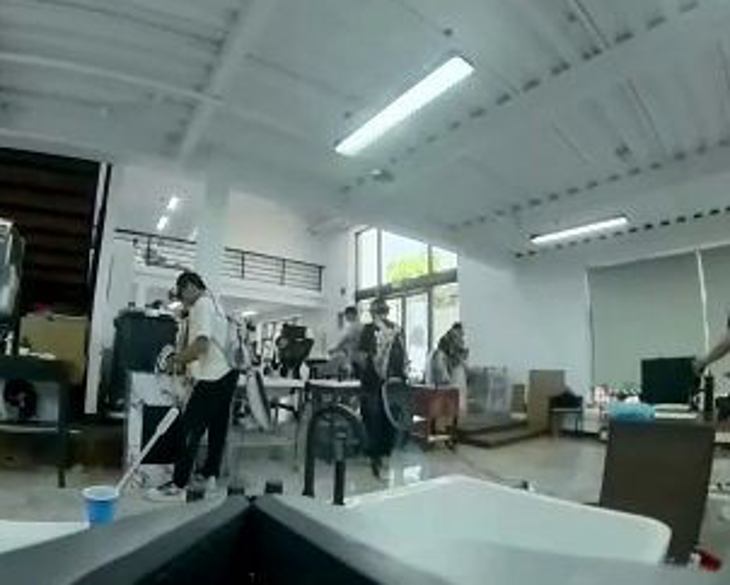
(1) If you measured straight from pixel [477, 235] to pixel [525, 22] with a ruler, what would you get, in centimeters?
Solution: 321.1
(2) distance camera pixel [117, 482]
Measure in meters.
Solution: 1.896
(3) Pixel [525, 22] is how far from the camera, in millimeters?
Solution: 1948
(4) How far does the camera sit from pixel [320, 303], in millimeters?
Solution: 5717
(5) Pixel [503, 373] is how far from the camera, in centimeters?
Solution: 596.8
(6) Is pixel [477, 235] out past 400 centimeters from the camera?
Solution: yes
